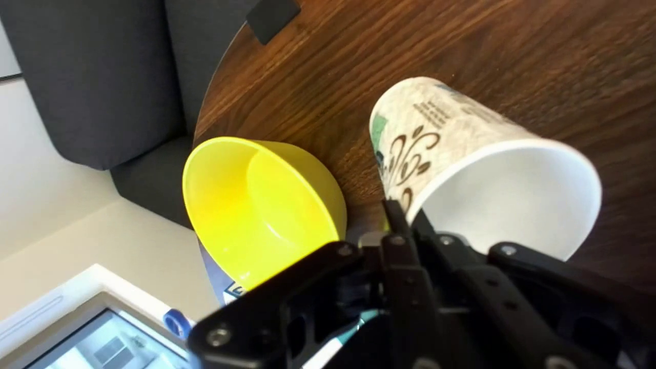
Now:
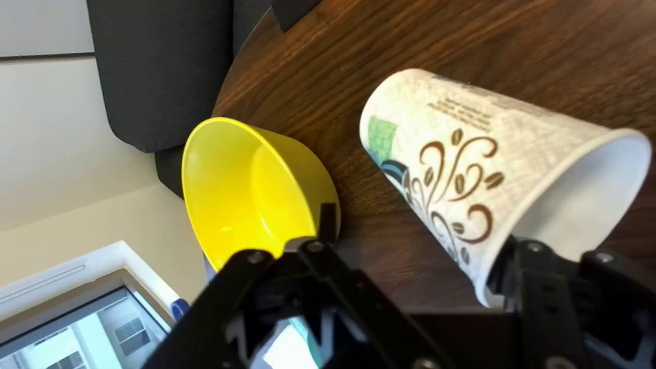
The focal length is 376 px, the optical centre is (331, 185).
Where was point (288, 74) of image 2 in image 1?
[274, 83]
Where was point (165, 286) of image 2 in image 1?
[153, 300]
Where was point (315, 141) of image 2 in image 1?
[310, 143]
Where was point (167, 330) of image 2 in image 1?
[164, 342]
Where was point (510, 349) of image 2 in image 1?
on the gripper
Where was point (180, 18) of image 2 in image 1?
[112, 24]
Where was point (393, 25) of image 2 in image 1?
[375, 29]
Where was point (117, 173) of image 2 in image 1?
[74, 196]
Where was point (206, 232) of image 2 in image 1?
[217, 245]
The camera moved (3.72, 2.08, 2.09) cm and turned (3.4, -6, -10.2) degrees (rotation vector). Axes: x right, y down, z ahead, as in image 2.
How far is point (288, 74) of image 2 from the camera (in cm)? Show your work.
Same point in image 1: (274, 83)
Lens distortion: small
With the camera's turn undone = (274, 83) rotated by (-3.4, 6, 10.2) degrees = (331, 102)
Shift in x = 331 − 288 = 43 px
Pixels from centre = 331 − 331 = 0 px
Depth = (focal length × move right − pixels from centre × move ahead) / shift = (376 × 3.72 − 0 × 2.09) / 43 = (1398.72 − 0) / 43 = 1398.72 / 43 = 32.5 cm
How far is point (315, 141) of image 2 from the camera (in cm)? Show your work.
Same point in image 1: (310, 143)
Lens distortion: small
With the camera's turn undone = (310, 143) rotated by (-3.4, 6, 10.2) degrees = (355, 166)
Shift in x = 355 − 315 = 40 px
Pixels from centre = 355 − 331 = 24 px
Depth = (focal length × move right − pixels from centre × move ahead) / shift = (376 × 3.72 − 24 × 2.09) / 40 = (1398.72 − 50.16) / 40 = 1348.56 / 40 = 33.7 cm
